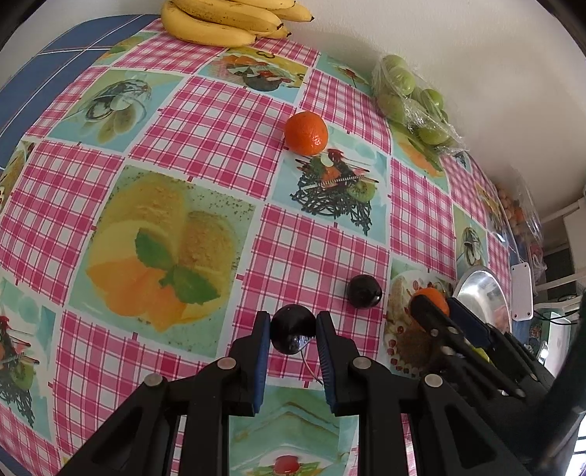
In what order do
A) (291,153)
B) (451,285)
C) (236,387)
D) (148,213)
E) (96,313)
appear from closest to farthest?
(236,387), (96,313), (148,213), (291,153), (451,285)

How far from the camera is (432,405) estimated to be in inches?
1.88

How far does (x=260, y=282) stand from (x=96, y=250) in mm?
122

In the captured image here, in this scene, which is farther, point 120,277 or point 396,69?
point 396,69

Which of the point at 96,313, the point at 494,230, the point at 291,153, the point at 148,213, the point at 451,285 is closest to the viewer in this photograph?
the point at 96,313

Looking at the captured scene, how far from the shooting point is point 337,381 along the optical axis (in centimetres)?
6.6

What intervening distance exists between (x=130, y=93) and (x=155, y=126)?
0.069 meters

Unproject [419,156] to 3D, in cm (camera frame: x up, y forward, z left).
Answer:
(11.9, 29.3, -17.9)

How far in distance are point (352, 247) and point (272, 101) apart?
0.559 ft

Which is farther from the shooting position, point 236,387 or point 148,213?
point 148,213

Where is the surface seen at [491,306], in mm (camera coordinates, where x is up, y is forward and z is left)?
(-93, 252, -294)

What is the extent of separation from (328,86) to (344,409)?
1.112 feet

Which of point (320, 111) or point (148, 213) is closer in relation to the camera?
point (148, 213)

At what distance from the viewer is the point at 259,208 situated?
0.180 m

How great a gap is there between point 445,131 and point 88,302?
43.8cm

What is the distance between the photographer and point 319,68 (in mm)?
290

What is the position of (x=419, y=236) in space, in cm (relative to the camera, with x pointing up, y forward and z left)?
(0.4, 24.1, -14.2)

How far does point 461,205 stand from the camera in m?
0.303

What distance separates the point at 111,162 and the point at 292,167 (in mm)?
157

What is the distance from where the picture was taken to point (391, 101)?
10.43 inches

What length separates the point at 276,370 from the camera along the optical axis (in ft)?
0.475

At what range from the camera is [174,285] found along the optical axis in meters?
0.140

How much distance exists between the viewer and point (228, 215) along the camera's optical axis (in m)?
0.169
